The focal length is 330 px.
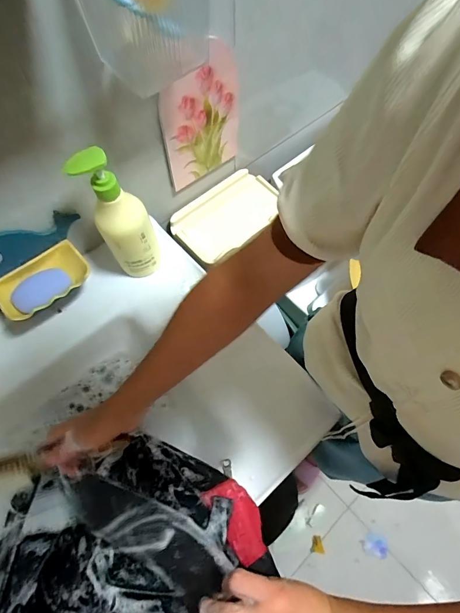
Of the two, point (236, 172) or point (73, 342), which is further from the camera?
point (236, 172)

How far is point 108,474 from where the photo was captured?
49.7cm

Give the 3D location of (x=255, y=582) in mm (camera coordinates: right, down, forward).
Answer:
(24, 258, 286)

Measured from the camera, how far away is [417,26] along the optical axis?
18.8 cm

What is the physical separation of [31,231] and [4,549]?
409 mm

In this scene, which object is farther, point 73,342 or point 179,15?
point 73,342

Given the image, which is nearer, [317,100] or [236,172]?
[236,172]

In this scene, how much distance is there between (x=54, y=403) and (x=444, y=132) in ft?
1.970

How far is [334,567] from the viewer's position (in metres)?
1.016

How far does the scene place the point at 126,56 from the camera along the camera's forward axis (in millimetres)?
386

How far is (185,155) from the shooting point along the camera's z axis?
57.6 centimetres

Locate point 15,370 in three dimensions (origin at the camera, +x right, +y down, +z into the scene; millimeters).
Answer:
(-323, 101, 517)

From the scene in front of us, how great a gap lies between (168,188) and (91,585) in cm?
59.7

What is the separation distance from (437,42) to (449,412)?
22.7cm

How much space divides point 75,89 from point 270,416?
18.15 inches

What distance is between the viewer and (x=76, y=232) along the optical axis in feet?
1.729

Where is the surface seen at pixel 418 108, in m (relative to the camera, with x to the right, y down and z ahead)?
(0.104, -0.107, 0.188)

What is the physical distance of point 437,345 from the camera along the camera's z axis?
0.710 ft

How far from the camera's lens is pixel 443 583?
0.950 metres

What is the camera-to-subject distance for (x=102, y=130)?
1.550 feet

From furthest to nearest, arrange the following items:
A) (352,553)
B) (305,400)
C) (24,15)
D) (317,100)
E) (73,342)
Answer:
(352,553), (317,100), (73,342), (305,400), (24,15)

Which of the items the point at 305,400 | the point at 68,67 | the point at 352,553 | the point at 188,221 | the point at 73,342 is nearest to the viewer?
the point at 68,67

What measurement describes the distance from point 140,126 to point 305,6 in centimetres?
42.8
